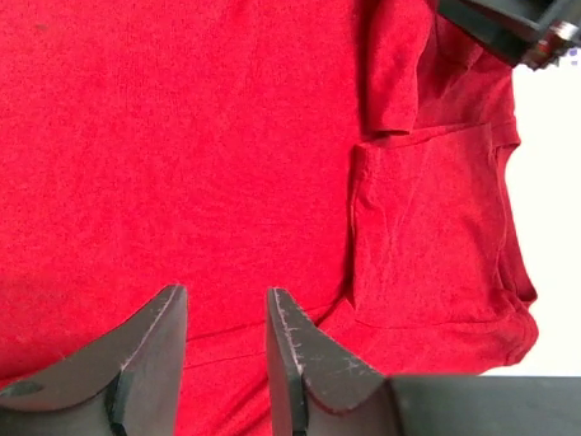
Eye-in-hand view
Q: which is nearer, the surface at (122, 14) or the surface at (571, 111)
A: The surface at (122, 14)
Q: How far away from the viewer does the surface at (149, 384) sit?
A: 3.9 in
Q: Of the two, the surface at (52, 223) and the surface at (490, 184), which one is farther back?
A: The surface at (490, 184)
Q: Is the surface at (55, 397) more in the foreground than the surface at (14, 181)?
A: Yep
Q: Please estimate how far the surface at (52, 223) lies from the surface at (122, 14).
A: 4.2 in
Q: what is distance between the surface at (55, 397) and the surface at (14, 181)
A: 6.6 in
